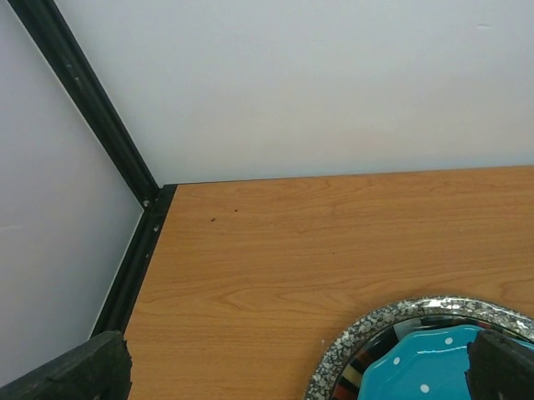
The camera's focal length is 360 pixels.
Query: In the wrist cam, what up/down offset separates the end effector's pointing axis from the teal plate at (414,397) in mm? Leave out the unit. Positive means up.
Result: -185
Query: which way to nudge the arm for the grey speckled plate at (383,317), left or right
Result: right
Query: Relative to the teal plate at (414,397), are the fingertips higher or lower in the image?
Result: higher
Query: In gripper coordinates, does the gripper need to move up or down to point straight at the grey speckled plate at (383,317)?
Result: down
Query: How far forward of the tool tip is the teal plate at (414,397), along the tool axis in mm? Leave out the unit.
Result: 137
